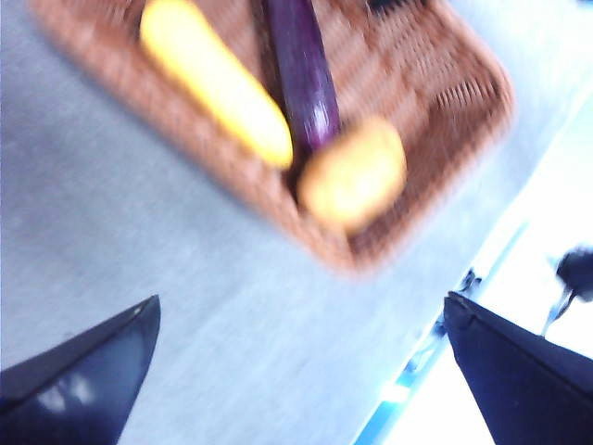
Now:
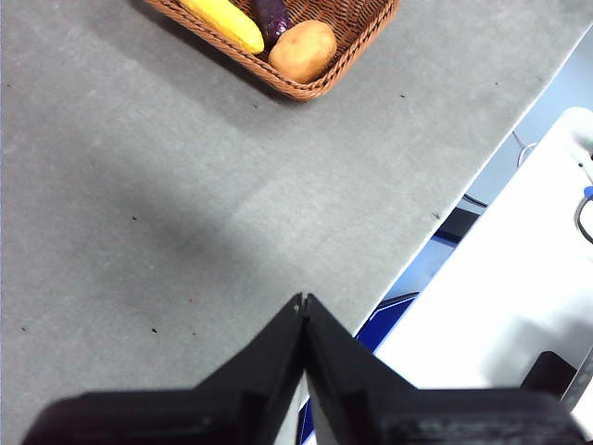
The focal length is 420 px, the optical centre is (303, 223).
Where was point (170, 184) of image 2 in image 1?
[111, 289]
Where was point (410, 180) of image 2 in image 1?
[391, 294]
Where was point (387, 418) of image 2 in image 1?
on the gripper
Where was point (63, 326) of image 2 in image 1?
out of view
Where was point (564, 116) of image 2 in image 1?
[535, 227]
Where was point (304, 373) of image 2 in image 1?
on the gripper
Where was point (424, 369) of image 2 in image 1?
out of view
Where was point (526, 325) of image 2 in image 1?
out of view
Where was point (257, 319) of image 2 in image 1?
out of view
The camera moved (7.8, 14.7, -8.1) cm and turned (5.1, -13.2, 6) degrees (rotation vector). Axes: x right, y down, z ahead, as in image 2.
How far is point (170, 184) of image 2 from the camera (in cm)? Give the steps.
Same point in image 1: (111, 289)
Lens distortion: small
With the camera's turn undone = (111, 289) rotated by (-5.1, 13.2, -6) degrees = (225, 336)
Parallax in y = 336 - 184 = 152 px
Pixels from centre = 336 - 223 = 113 px
Depth = (focal length * move down - pixels from centre * move ahead) / parallax = (420 * 14.7 - 113 * (-8.1)) / 152 = (6174 - (-915.3)) / 152 = 7089.3 / 152 = 46.6 cm
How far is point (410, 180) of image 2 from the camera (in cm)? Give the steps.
Same point in image 1: (391, 294)
Lens distortion: small
With the camera's turn undone = (391, 294) rotated by (-5.1, 13.2, -6) degrees = (512, 325)
Parallax in y = 325 - 180 = 145 px
Pixels from centre = 325 - 223 = 102 px
Depth = (focal length * move down - pixels from centre * move ahead) / parallax = (420 * 14.7 - 102 * (-8.1)) / 145 = (6174 - (-826.2)) / 145 = 7000.2 / 145 = 48.3 cm
